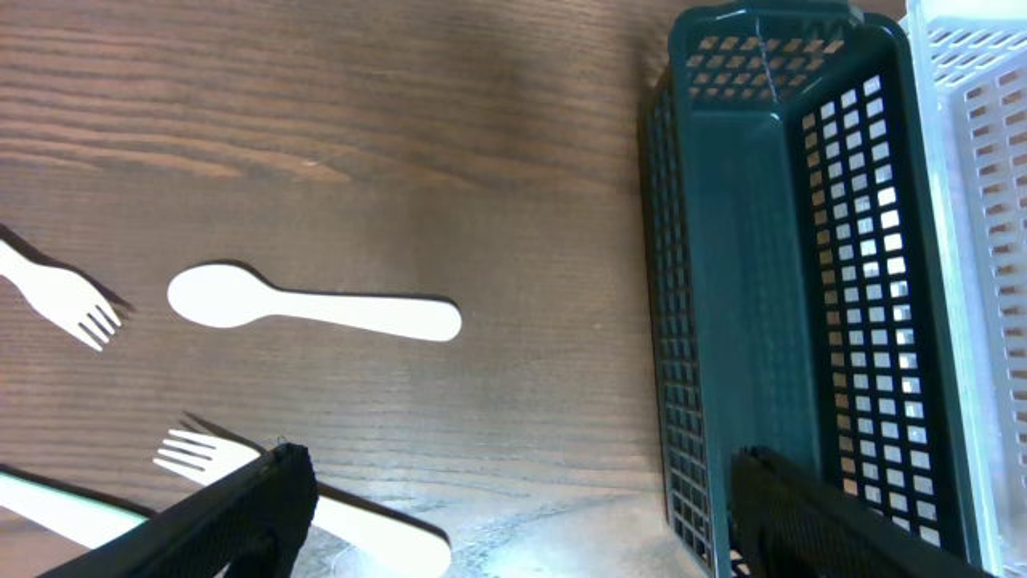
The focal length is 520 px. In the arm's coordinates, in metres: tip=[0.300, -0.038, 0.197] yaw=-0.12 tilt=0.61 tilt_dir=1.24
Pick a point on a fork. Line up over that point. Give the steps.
Fork: pixel (58, 291)
Going straight down, the gripper lands at: (461, 397)
Offset right in the picture ≈ -0.216 m
Offset up in the picture ≈ 0.055 m
Picture right, in the arm's axes = (cos(yaw), sin(yaw)) = (cos(-0.12), sin(-0.12)) = (0.993, -0.120)
Picture up, in the arm's axes = (-sin(yaw), cos(yaw)) = (0.120, 0.993)
Move = offset right × picture right + offset up × picture up = -0.216 × (0.993, -0.120) + 0.055 × (0.120, 0.993) = (-0.208, 0.081) m
Goal = tip + move = (0.300, -0.038) + (-0.208, 0.081) = (0.092, 0.043) m
Distance to move = √((-0.208)² + 0.081²) = 0.223 m
Lined up before moving (within 0.02 m)? 0.223 ≥ 0.02, so no
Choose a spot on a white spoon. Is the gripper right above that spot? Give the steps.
White spoon: pixel (219, 296)
Going straight down, the gripper lands at: (461, 397)
Offset right in the picture ≈ -0.136 m
Offset up in the picture ≈ 0.055 m
Picture right, in the arm's axes = (cos(yaw), sin(yaw)) = (cos(-0.12), sin(-0.12)) = (0.993, -0.120)
Picture up, in the arm's axes = (-sin(yaw), cos(yaw)) = (0.120, 0.993)
Move = offset right × picture right + offset up × picture up = -0.136 × (0.993, -0.120) + 0.055 × (0.120, 0.993) = (-0.128, 0.071) m
Goal = tip + move = (0.300, -0.038) + (-0.128, 0.071) = (0.172, 0.033) m
Distance to move = √((-0.128)² + 0.071²) = 0.146 m
Lined up (within 0.02 m)? 0.146 ≥ 0.02, so no
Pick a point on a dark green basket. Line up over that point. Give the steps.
Dark green basket: pixel (799, 326)
Going straight down, the gripper lands at: (461, 397)
Offset right in the picture ≈ 0.211 m
Offset up in the picture ≈ 0.045 m
Picture right, in the arm's axes = (cos(yaw), sin(yaw)) = (cos(-0.12), sin(-0.12)) = (0.993, -0.120)
Picture up, in the arm's axes = (-sin(yaw), cos(yaw)) = (0.120, 0.993)
Move = offset right × picture right + offset up × picture up = 0.211 × (0.993, -0.120) + 0.045 × (0.120, 0.993) = (0.215, 0.019) m
Goal = tip + move = (0.300, -0.038) + (0.215, 0.019) = (0.515, -0.019) m
Distance to move = √(0.215² + 0.019²) = 0.216 m
Lined up before moving (within 0.02 m)? 0.216 ≥ 0.02, so no
